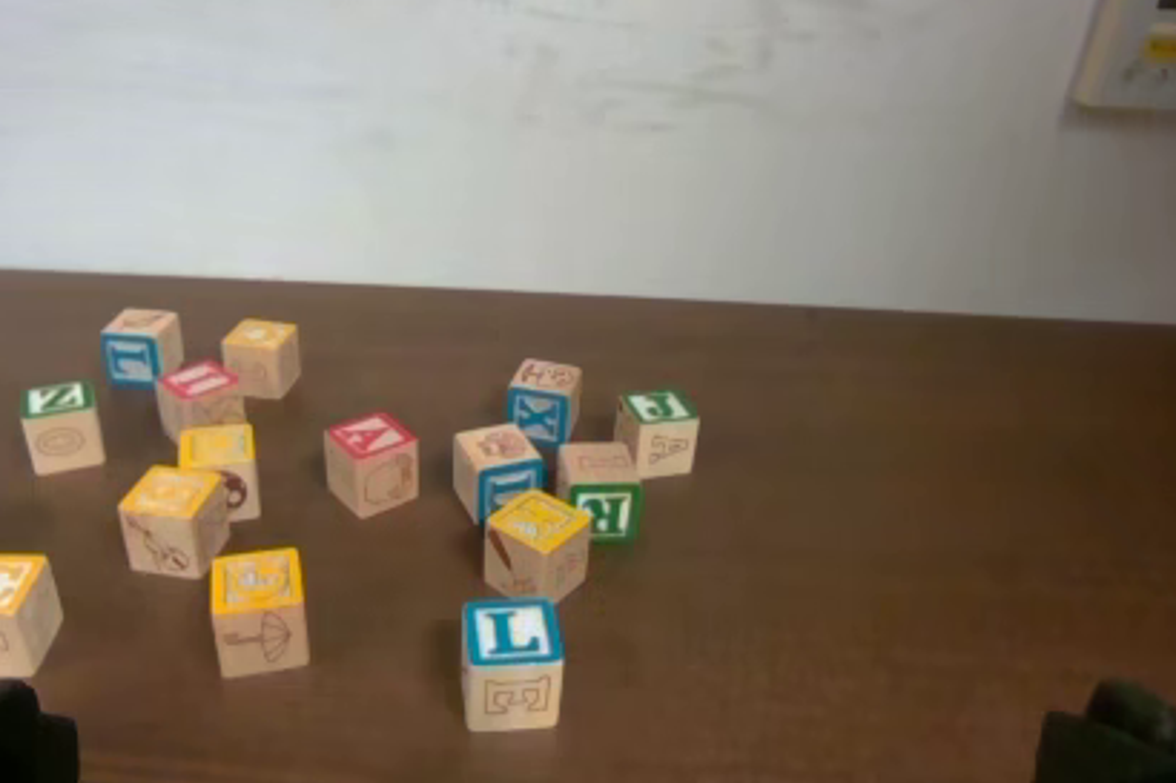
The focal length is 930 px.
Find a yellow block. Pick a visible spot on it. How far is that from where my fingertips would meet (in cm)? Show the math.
Where the fingertips would meet: pixel (503, 740), depth: about 9.5 cm
Yellow block: pixel (256, 583), depth: about 32.4 cm
Ahead = object depth - fingertip depth = 32.4 - 9.5 = 22.9 cm
Right of the fingertips: about -8.6 cm
Down from the fingertips: about 2.9 cm
Total distance = sqrt(ahead^2 + right^2 + down^2) = sqrt(22.9^2 + (-8.6)^2 + 2.9^2) = 24.6 cm
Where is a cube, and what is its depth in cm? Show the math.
Position in the image: (509, 629)
Edges: (513, 600), (513, 729)
Size in pixels = 729 - 600 = 129 px
True size: about 4.2 cm
Distance from the camera = focal length * true size / size in pixels = 930 * 4.2 / 129 = 30.3 cm
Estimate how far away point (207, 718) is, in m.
0.311
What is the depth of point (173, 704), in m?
0.316
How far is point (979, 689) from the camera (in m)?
0.336
